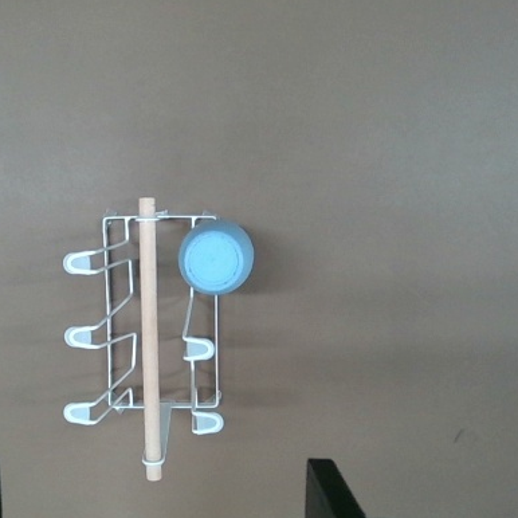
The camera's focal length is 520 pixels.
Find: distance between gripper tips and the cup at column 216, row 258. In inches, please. 11.9
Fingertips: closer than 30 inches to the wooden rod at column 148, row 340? Yes
